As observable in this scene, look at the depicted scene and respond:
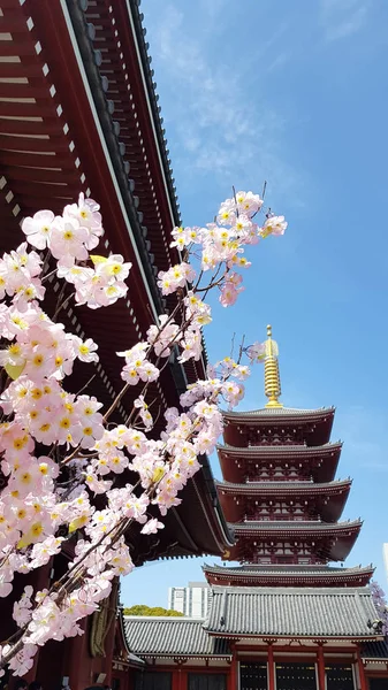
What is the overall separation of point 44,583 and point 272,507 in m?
17.0

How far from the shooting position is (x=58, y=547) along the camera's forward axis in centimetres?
404

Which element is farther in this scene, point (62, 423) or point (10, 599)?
point (10, 599)

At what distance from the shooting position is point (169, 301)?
344 inches

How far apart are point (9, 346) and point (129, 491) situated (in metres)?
2.17

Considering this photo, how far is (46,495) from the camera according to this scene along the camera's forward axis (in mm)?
2729

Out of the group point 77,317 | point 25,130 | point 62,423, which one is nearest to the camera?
point 62,423

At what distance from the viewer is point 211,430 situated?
3.94 meters

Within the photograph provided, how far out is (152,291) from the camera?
15.5 ft

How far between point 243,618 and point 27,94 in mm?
18022

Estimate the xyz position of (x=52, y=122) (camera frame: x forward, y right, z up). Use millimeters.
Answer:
(3098, -809, 1273)

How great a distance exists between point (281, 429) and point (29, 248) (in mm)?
20798

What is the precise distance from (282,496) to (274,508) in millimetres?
745

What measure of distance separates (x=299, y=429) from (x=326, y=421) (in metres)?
1.18

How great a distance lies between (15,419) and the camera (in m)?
1.96

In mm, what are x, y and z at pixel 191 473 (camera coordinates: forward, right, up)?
(3779, -16, -895)

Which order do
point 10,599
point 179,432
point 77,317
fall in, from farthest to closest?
point 10,599 > point 77,317 > point 179,432

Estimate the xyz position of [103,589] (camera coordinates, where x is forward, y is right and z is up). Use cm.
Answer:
(346, -58, -156)

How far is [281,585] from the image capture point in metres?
19.9

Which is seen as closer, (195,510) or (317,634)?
(195,510)

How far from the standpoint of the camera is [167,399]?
6473 mm

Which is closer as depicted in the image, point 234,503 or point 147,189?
point 147,189

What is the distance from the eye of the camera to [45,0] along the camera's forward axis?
2676mm
